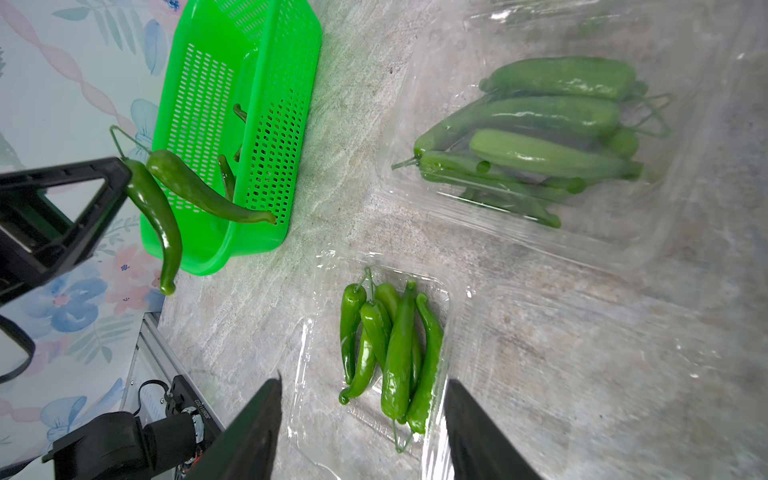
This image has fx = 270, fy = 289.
### What is the current distance between the fingertips and the container seen at x=673, y=39 (inches)? Digits only.
10.9

